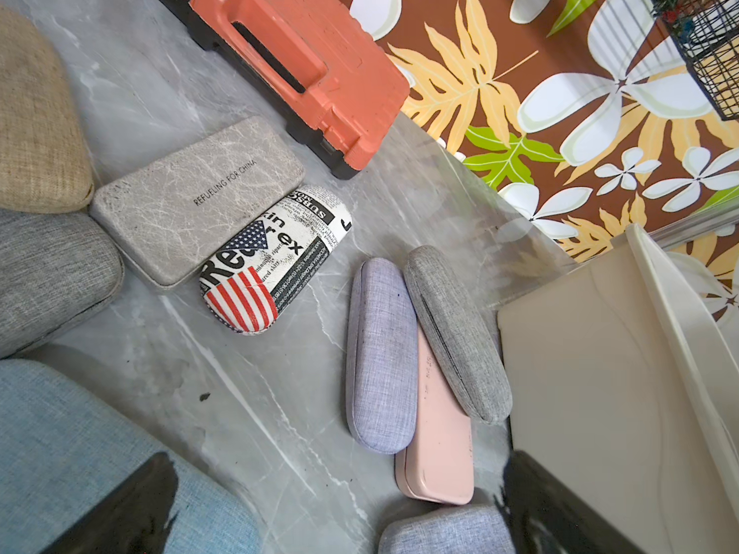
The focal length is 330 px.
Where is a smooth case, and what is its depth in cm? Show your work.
Location: (381, 328)
Opposite edges: (381, 258), (381, 453)
Size in pixels = 453 - 258 = 195 px
Real size: about 15.6 cm
Depth = focal length * real size / size in pixels = 330 * 15.6 / 195 = 26.4 cm
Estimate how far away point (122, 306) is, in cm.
20.7
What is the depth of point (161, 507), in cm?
8.9
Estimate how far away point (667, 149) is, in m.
0.571
